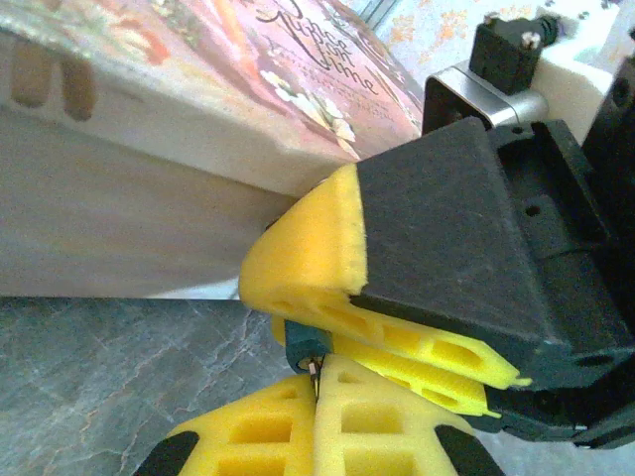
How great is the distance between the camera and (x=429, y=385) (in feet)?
0.328

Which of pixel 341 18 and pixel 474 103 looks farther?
pixel 341 18

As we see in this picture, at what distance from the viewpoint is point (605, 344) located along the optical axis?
0.065 meters

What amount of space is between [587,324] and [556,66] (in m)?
0.098

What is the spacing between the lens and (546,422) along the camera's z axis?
91 millimetres

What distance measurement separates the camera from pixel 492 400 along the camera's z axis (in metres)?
0.096

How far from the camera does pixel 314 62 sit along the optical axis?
153mm

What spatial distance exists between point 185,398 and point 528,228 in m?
0.123

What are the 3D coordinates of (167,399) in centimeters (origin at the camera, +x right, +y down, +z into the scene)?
(-5.1, 5.6, 13.6)

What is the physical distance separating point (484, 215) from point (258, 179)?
0.055 meters

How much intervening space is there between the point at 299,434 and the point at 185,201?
6.4 centimetres

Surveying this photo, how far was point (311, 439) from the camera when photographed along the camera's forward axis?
6.2 cm

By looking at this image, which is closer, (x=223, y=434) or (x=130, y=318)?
(x=223, y=434)

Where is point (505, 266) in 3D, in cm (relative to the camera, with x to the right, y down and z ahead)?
(3.5, 0.5, 7.1)

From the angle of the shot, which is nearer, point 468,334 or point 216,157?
point 468,334

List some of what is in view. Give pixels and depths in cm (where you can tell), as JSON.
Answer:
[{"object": "key", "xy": [315, 369]}, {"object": "padlock", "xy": [303, 343], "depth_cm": 9.4}, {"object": "pink box", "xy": [199, 59]}]

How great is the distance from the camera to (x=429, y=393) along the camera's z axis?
4.16 inches

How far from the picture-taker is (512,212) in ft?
0.258
